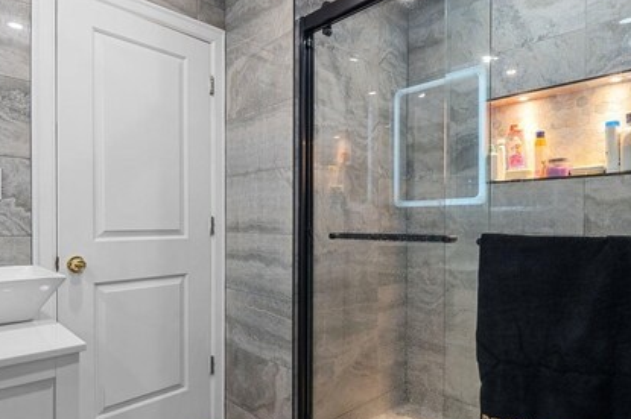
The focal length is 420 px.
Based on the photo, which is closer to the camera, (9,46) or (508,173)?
(9,46)

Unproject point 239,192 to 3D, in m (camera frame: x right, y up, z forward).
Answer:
(-0.39, 0.08, 2.17)

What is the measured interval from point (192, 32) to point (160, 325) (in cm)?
145

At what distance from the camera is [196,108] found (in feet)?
7.08

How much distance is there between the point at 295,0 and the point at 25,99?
120 centimetres

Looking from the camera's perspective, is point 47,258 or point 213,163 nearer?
point 47,258

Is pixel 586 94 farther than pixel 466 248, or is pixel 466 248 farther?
pixel 586 94

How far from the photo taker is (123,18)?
6.35 ft

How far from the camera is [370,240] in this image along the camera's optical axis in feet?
6.84

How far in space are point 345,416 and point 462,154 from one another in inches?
52.6

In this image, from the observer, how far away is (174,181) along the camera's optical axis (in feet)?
6.72

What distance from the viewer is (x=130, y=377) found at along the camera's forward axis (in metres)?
1.84

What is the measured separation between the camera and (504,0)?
2.11m

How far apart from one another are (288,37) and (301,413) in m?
1.70

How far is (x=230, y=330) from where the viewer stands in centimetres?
216

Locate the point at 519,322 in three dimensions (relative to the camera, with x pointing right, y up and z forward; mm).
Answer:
(493, -279, 1013)

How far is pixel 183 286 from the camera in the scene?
2066 mm

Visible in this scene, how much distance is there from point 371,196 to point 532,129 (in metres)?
0.80

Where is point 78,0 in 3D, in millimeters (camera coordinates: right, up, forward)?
(-984, 853, 1812)

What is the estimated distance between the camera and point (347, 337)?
2.06m

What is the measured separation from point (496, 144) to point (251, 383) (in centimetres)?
168
